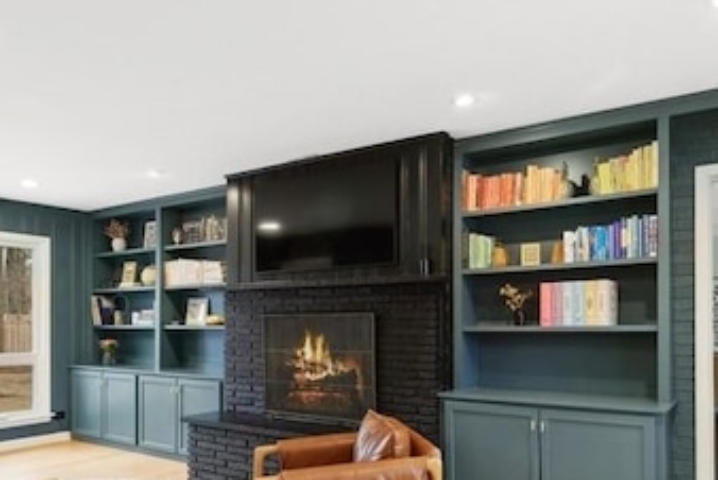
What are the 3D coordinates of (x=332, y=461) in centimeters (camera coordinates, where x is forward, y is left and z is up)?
(309, 14, -110)

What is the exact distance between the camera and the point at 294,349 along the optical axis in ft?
15.8

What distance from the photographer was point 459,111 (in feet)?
12.8

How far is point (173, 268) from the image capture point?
588cm

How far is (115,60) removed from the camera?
2.95 meters

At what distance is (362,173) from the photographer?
459 cm

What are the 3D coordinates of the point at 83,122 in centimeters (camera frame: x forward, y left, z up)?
(378, 167, 71)

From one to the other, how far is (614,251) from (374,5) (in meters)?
2.21

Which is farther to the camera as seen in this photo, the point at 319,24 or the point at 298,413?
the point at 298,413

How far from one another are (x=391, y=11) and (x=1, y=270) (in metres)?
4.96

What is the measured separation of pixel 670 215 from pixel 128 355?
5.11 metres

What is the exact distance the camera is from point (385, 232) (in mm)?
4460

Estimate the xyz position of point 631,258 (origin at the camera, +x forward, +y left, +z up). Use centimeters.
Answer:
(392, -152, -12)

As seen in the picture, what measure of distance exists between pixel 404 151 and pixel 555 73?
1244 mm

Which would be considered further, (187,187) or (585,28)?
(187,187)

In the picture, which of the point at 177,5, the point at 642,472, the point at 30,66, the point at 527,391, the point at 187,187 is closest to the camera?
the point at 177,5

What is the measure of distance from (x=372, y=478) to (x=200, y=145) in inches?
108

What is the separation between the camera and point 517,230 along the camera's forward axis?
179 inches

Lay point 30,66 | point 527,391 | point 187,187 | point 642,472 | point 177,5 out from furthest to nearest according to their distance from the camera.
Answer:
point 187,187
point 527,391
point 642,472
point 30,66
point 177,5

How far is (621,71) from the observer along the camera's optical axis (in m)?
3.43

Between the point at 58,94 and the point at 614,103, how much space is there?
120 inches

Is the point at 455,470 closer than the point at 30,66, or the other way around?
the point at 30,66

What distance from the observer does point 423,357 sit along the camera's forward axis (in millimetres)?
4263
